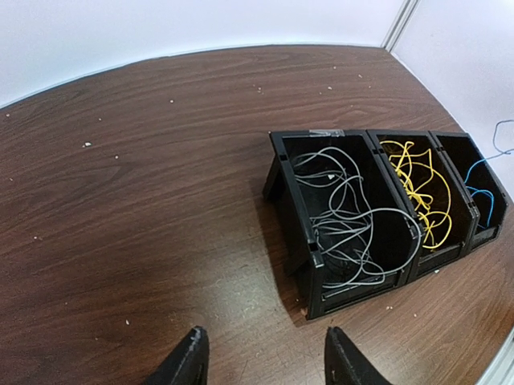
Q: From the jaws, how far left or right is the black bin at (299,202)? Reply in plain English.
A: Approximately 0.027 metres right.
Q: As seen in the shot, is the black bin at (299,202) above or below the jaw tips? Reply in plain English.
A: The black bin at (299,202) appears above the jaw tips in the shot.
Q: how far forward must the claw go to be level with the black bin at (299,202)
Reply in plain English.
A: 0.145 metres along the approach axis.
